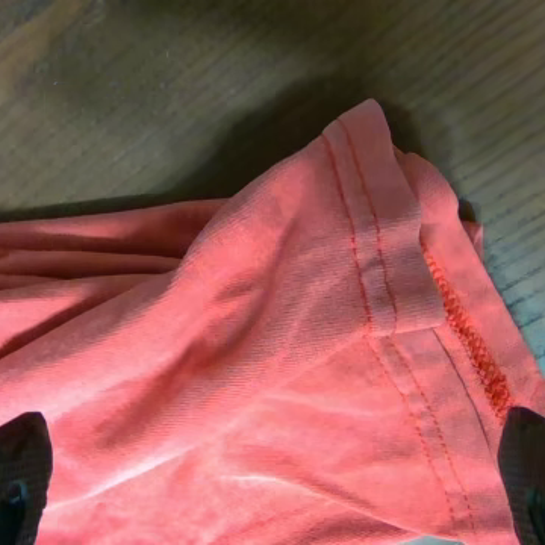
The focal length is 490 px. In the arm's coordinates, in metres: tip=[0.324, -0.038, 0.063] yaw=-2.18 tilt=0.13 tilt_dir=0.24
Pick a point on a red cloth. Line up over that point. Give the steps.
Red cloth: at (256, 342)
Spot straight below the gripper: (284, 355)
Error right in the picture ≈ -0.008 m
Error up in the picture ≈ 0.001 m
Picture right, in the arm's axes = (cos(yaw), sin(yaw)) = (cos(-2.18), sin(-2.18)) = (-0.572, -0.820)
Picture up, in the arm's axes = (-sin(yaw), cos(yaw)) = (0.820, -0.572)
Move = error right * picture right + error up * picture up = -0.008 * (-0.572, -0.820) + 0.001 * (0.820, -0.572) = (0.005, 0.006) m
New position = tip + move = (0.324, -0.038) + (0.005, 0.006) = (0.329, -0.032) m
Length of the move = sqrt(0.005^2 + 0.006^2) = 0.008 m
Lined up to begin with (within 0.02 m)? 0.008 < 0.02, so yes
